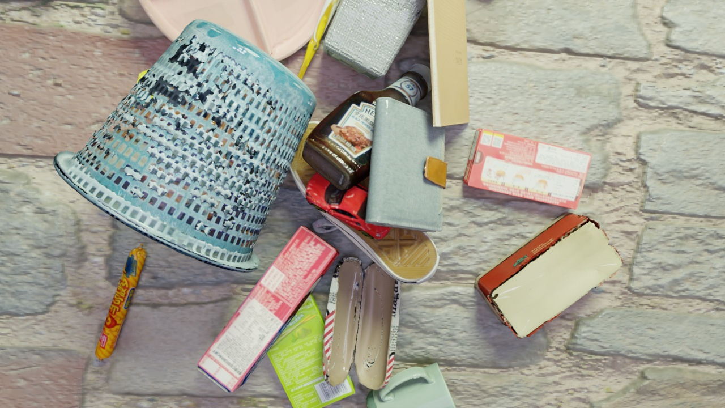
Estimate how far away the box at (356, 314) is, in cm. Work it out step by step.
Edges: (352, 256), (338, 385)
True size: about 16.2 cm
Size in pixels = sqrt((352 - 338)^2 + (385 - 256)^2) = 130 px
Focal length: about 520 px
Depth = focal length * true size / size in pixels = 520 * 16.2 / 130 = 64.8 cm
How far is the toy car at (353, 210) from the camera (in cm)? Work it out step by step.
Edges: (307, 182), (390, 228)
True size: about 10.5 cm
Size in pixels = sqrt((390 - 307)^2 + (228 - 182)^2) = 95 px
Depth = focal length * true size / size in pixels = 520 * 10.5 / 95 = 57.5 cm
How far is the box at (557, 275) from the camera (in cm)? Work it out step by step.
Edges: (494, 313), (605, 232)
True size: about 17.7 cm
Size in pixels = sqrt((605 - 494)^2 + (313 - 232)^2) = 137 px
Depth = focal length * true size / size in pixels = 520 * 17.7 / 137 = 67.2 cm
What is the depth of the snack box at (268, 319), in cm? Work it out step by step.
Edges: (320, 237), (213, 381)
True size: about 21.8 cm
Size in pixels = sqrt((320 - 213)^2 + (381 - 237)^2) = 179 px
Depth = focal length * true size / size in pixels = 520 * 21.8 / 179 = 63.3 cm
